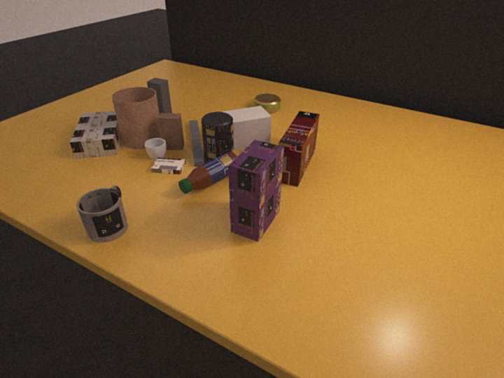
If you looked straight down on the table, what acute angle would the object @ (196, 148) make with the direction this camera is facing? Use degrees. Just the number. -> 11
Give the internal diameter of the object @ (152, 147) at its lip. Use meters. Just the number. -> 0.043
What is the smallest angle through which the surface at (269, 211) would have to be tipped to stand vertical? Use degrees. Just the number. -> 0
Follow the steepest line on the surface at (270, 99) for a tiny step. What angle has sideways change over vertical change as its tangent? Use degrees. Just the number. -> 90
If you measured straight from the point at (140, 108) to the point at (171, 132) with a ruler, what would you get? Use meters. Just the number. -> 0.092
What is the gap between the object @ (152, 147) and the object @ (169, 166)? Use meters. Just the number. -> 0.006
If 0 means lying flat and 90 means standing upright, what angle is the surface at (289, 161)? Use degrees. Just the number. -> 90
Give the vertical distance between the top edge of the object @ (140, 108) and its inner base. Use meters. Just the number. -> 0.124
